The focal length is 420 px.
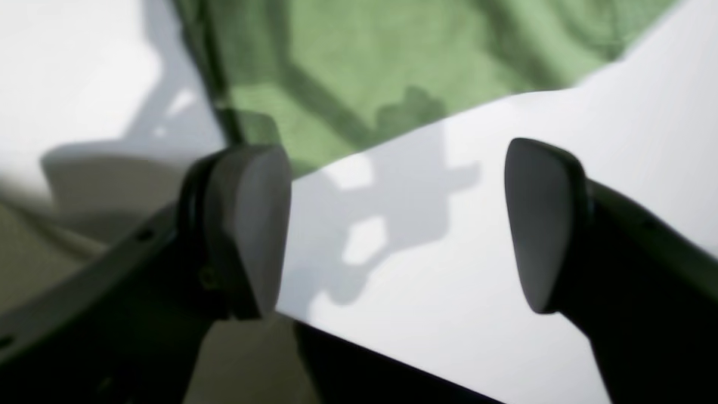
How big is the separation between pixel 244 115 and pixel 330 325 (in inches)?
3.97

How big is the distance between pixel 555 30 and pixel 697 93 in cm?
15.2

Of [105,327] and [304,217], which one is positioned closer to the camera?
[105,327]

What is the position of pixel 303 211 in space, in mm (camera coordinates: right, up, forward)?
(-22, -4, 169)

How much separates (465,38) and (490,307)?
14.9cm

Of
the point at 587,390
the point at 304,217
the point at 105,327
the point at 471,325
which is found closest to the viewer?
the point at 105,327

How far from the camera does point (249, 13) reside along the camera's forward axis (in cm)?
13.8

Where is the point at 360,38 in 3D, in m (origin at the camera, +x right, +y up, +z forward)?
(0.001, 0.062, 0.155)

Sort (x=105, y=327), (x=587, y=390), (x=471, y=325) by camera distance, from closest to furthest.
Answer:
(x=105, y=327) < (x=471, y=325) < (x=587, y=390)

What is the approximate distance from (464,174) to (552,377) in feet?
0.63

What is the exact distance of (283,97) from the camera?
15.1 centimetres

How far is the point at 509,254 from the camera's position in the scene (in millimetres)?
229

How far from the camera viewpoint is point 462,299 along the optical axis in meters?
0.22

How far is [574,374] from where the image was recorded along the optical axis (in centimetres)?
30.6

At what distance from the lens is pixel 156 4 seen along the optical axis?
128 millimetres

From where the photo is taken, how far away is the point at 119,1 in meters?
0.12

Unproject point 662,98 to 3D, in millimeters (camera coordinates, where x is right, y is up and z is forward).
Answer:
(192, 65, 245)

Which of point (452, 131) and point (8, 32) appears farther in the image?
point (452, 131)

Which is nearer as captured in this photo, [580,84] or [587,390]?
[580,84]

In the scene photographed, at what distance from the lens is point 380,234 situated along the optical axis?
0.615 ft

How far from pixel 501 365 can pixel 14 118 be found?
0.869 ft

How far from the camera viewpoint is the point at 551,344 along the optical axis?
27.7 cm

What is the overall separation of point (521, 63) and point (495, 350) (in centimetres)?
16.9
